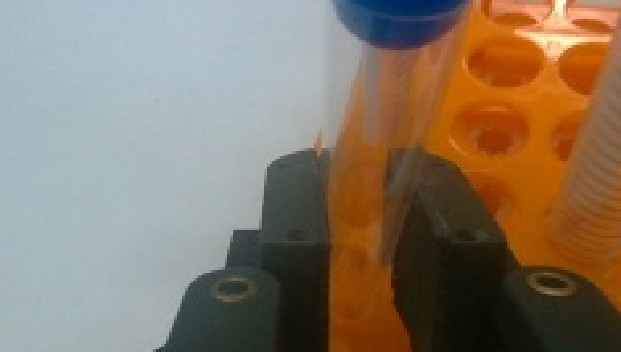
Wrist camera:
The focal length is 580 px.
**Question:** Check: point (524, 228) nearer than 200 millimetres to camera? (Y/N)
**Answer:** Y

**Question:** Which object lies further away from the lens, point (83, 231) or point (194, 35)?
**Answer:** Point (194, 35)

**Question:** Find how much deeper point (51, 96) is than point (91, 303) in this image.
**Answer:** About 63 millimetres

